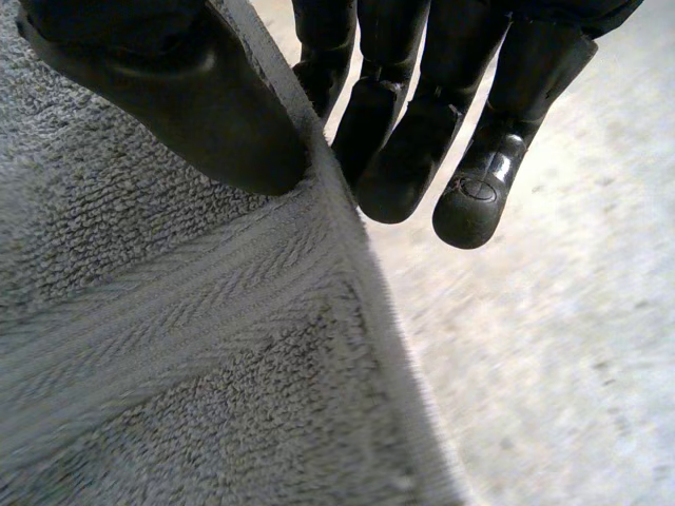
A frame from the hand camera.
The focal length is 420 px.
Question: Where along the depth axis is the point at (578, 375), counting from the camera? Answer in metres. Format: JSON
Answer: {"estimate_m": 0.581}

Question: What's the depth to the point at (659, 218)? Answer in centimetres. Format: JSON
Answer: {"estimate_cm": 66.3}

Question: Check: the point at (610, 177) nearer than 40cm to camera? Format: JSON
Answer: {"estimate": false}

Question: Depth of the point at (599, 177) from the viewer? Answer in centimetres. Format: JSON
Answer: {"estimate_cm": 69.6}

